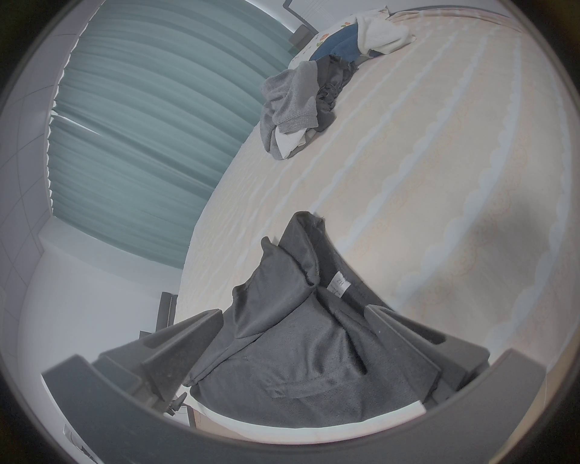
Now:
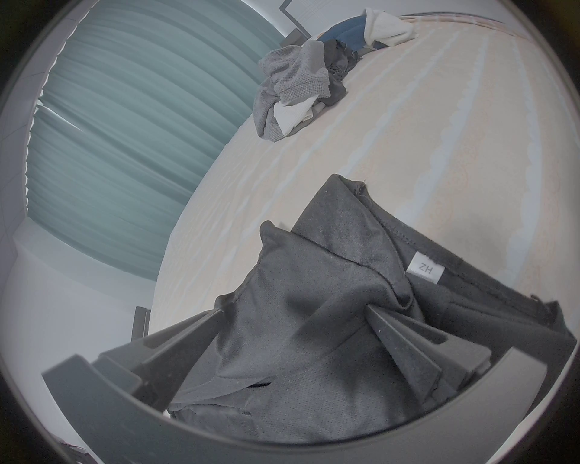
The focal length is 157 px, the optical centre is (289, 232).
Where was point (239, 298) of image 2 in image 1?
[248, 287]
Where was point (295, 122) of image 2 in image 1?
[292, 148]
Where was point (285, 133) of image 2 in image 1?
[284, 157]
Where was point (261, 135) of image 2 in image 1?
[268, 151]
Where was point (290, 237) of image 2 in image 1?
[277, 250]
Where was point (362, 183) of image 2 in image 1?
[320, 218]
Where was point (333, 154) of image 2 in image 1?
[311, 188]
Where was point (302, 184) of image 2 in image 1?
[290, 209]
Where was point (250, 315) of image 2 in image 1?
[252, 297]
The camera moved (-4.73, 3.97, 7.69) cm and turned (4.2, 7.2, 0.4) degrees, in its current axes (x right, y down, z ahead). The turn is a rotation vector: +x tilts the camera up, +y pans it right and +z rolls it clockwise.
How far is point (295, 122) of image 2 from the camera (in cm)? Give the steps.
In image 1: (292, 148)
Lens distortion: too large to triangulate
Depth ≈ 23.9 cm
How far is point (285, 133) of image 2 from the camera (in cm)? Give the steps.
In image 1: (284, 157)
Lens distortion: too large to triangulate
Depth ≈ 26.0 cm
